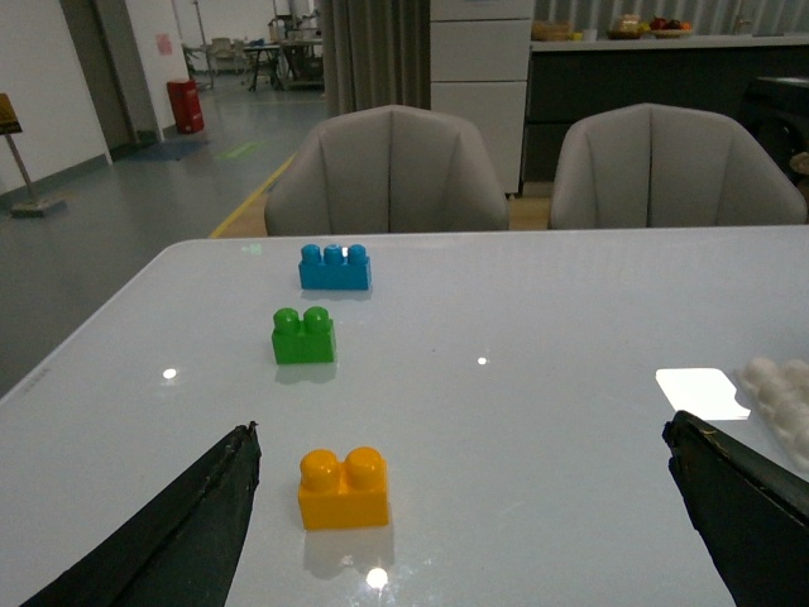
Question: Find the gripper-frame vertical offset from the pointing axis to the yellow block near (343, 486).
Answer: 21.6 centimetres down.

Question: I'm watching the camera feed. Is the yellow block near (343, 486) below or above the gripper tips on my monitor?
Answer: Below.

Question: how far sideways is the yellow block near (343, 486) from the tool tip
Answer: 5.2 centimetres left.

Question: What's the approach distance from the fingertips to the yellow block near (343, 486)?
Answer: 17.0 centimetres.

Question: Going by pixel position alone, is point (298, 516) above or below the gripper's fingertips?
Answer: Below.

